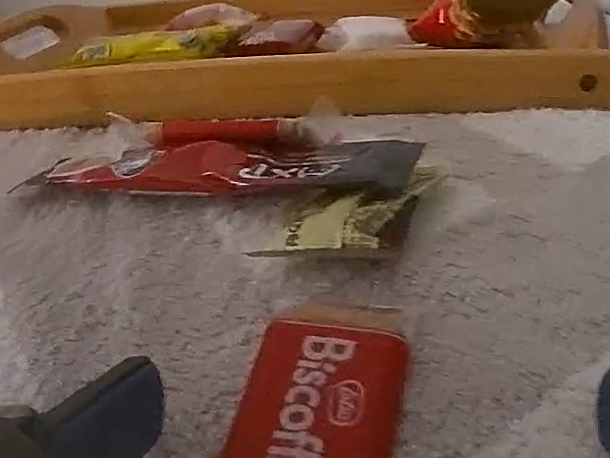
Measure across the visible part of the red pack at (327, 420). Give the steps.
Physical span ≈ 3.5 cm
Endpoints: (240, 403), (396, 435)
Span in pixels = √((396 − 240)² + (435 − 403)²) = 159 px
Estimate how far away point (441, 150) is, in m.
0.28
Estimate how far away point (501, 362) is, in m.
0.18
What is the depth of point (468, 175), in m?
0.26
